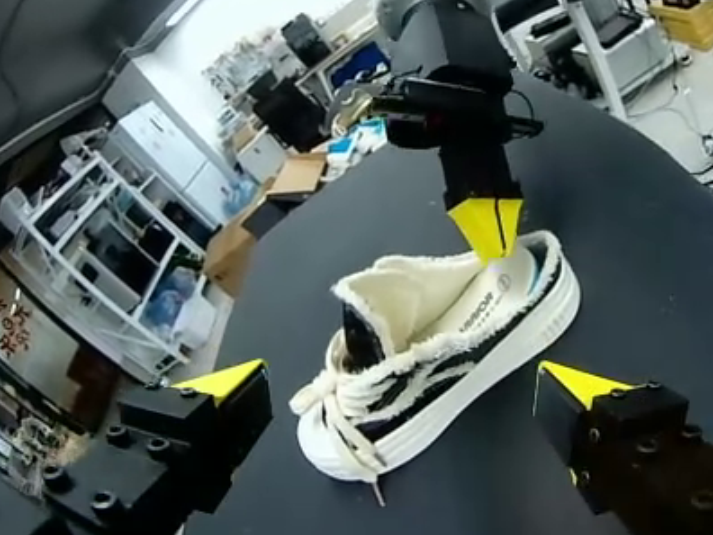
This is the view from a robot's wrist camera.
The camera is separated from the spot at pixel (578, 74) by 59.2 inches.
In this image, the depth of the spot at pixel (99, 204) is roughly 113.0 inches.
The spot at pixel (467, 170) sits 8.8 inches from the camera.
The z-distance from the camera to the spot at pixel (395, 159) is 25.4 inches.
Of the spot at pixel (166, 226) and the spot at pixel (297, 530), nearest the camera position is the spot at pixel (297, 530).
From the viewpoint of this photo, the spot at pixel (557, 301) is 9.0 inches away.
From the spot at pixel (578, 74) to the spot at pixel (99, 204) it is 148.2 inches.
